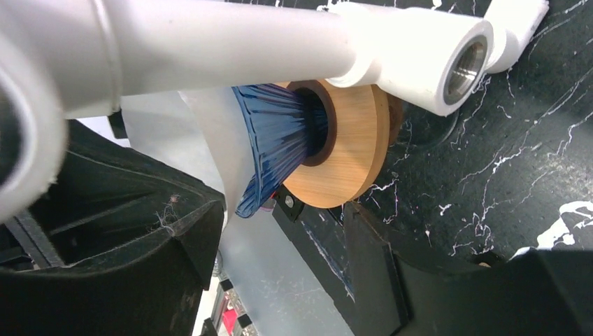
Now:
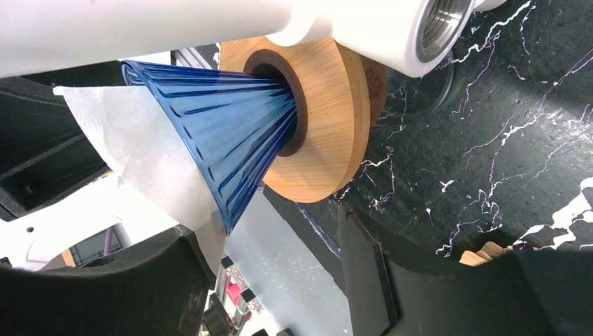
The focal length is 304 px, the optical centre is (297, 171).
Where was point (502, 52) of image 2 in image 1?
[492, 95]
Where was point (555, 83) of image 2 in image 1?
[535, 122]
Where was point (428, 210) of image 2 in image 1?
[427, 232]
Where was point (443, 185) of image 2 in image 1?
[441, 209]
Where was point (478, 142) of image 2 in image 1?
[472, 170]
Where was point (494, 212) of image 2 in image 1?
[486, 234]
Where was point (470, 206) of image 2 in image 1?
[465, 228]
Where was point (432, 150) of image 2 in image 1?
[432, 177]
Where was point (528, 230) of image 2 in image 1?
[516, 252]
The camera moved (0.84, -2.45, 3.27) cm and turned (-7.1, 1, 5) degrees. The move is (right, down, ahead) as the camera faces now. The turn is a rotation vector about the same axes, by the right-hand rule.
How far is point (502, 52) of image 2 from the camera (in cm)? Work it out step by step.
Match in image 1: (492, 95)
Lens distortion: small
Corrected for the turn = (492, 95) rotated by (7.1, -1, -5) degrees = (484, 37)
Shift in x = 484 − 502 = -18 px
Pixels from centre = 484 − 297 = 187 px
Depth = (focal length × move right − pixels from centre × move ahead) ÷ shift = (304 × 0.84 − 187 × 3.27) ÷ (-18) = (255.36 − 611.49) ÷ (-18) = -356.13 ÷ (-18) = 19.8 cm
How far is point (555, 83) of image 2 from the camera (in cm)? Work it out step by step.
Match in image 1: (535, 122)
Lens distortion: small
Corrected for the turn = (535, 122) rotated by (7.1, -1, -5) degrees = (527, 62)
Shift in x = 527 − 555 = -28 px
Pixels from centre = 527 − 297 = 230 px
Depth = (focal length × move right − pixels from centre × move ahead) ÷ shift = (304 × 0.84 − 230 × 3.27) ÷ (-28) = (255.36 − 752.1) ÷ (-28) = -496.74 ÷ (-28) = 17.7 cm
